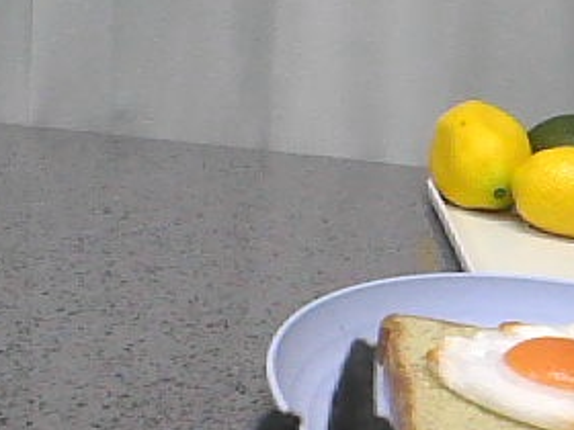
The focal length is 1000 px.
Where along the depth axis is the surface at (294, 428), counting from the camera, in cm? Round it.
12cm.
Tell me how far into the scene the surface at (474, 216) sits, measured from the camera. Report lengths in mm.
646mm.
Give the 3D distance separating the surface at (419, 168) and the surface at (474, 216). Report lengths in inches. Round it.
6in.
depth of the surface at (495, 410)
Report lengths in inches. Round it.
13in.
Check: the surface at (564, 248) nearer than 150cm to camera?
Yes.
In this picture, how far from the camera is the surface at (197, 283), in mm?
492mm.
